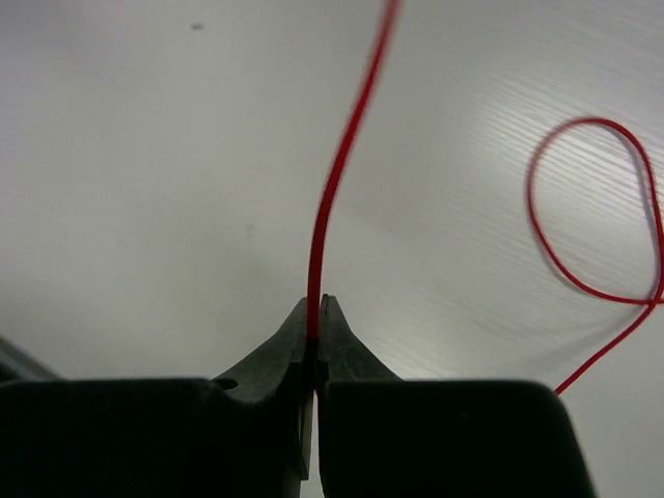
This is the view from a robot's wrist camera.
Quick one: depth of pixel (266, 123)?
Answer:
10.7 inches
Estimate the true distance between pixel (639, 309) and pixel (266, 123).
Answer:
10.0 inches
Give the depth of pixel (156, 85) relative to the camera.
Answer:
11.3 inches
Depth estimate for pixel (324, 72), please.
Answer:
10.2 inches
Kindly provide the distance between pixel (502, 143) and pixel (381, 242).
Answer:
3.6 inches
